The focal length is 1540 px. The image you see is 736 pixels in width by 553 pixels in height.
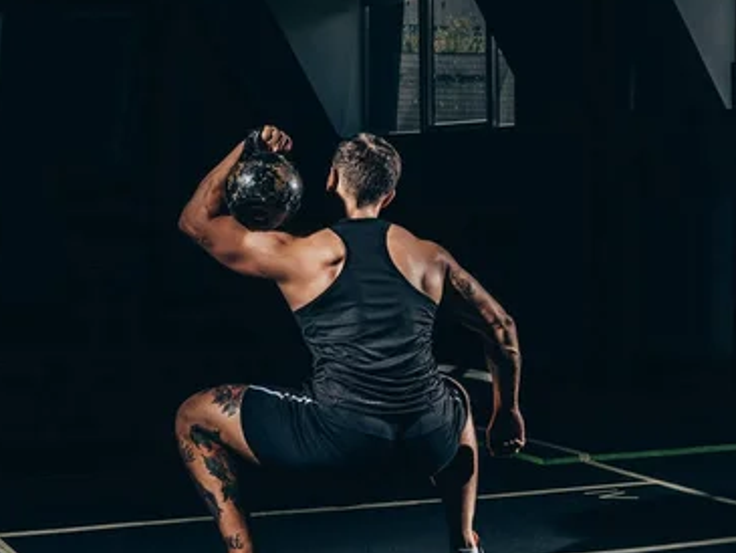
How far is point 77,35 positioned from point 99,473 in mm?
12944

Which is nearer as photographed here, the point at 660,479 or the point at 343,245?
the point at 343,245

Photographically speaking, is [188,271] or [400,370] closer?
[400,370]

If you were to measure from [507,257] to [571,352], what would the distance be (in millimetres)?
1010

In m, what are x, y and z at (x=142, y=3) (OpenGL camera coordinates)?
(-2.47, 2.99, -16.82)

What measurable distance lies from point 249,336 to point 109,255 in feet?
7.29

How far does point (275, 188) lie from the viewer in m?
4.31

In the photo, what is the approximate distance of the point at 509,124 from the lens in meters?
14.7

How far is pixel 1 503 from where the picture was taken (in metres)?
6.36

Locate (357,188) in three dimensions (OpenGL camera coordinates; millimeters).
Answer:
(-30, 256, -4494)

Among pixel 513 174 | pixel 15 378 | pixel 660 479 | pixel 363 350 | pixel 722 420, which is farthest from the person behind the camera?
pixel 513 174

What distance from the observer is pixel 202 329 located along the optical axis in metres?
13.4

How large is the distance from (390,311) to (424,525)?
169cm

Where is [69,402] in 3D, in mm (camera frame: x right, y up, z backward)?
(-1859, -785, -9544)

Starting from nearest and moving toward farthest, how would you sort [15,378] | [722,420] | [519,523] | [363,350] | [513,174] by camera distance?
[363,350], [519,523], [722,420], [15,378], [513,174]

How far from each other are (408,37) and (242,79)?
2444 millimetres

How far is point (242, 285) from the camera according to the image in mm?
14835

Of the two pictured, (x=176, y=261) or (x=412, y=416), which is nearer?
(x=412, y=416)

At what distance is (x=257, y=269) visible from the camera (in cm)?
443

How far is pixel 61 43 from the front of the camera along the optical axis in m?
19.2

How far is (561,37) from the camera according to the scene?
12.3 metres

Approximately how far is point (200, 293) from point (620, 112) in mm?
5002

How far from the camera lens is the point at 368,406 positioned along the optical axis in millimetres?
4393
